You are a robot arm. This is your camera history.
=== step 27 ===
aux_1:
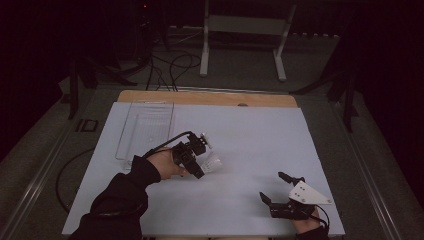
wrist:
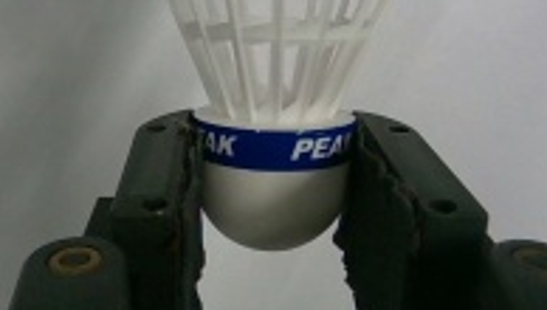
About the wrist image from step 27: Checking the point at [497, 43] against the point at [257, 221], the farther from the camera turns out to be the point at [497, 43].
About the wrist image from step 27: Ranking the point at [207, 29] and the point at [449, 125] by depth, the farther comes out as the point at [449, 125].
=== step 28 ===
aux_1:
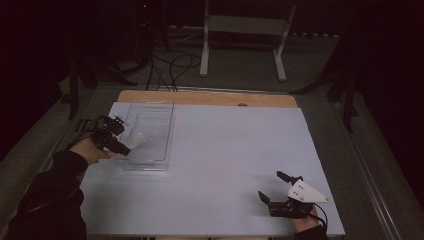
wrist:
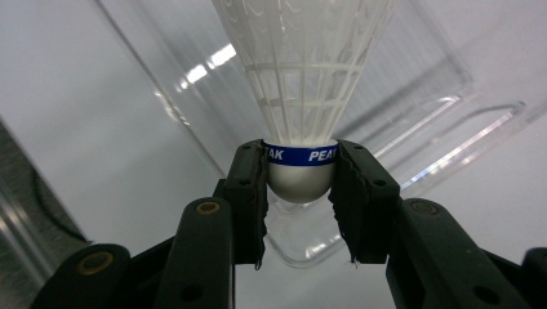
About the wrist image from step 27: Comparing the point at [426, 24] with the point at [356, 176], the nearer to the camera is the point at [356, 176].
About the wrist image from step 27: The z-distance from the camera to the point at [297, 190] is 3.5 inches.
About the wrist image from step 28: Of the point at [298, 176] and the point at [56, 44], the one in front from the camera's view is the point at [298, 176].
